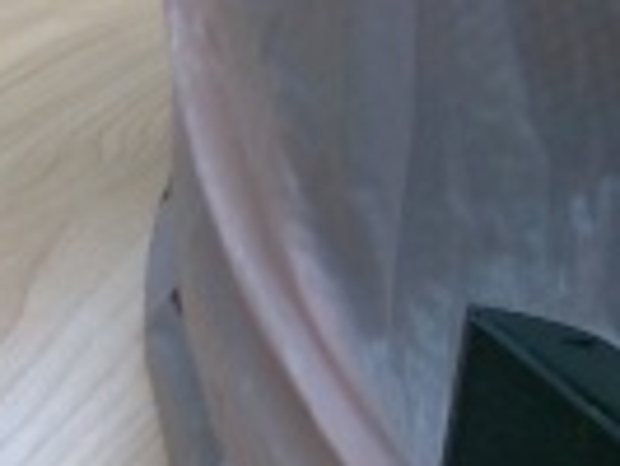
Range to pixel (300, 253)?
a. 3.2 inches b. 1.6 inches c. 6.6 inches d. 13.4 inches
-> c.
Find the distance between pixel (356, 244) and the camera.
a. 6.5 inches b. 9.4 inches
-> a.
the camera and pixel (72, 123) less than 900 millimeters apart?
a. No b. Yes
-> b.
